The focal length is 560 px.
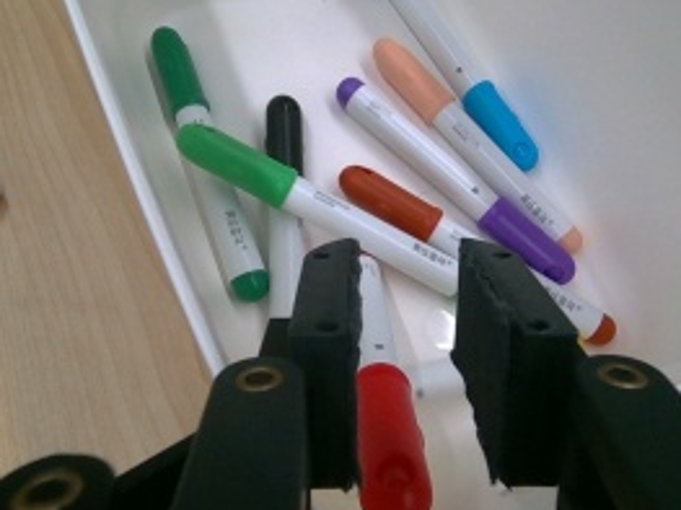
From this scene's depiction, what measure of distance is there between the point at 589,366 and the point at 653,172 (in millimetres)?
174

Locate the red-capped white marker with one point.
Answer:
(392, 441)

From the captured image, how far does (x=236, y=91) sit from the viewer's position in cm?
26.5

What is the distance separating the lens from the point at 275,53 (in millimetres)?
275

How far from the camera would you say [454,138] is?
25.7cm

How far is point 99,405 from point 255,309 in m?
0.07

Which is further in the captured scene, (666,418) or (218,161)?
(218,161)

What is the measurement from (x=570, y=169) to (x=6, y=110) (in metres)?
0.25

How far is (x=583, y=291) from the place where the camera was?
0.24 meters

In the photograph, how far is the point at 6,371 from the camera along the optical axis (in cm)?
21.8

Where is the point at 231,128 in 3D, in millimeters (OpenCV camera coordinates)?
(-49, -58, 258)

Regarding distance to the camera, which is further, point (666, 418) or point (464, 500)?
point (464, 500)

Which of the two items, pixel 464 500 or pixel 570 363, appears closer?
pixel 570 363

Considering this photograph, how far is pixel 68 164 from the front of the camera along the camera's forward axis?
24.9 centimetres

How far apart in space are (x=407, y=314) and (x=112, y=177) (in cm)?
14.2

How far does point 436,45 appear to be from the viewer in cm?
27.7

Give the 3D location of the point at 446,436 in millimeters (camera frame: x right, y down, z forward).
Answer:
(43, 72, 224)

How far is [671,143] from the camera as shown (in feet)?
0.66
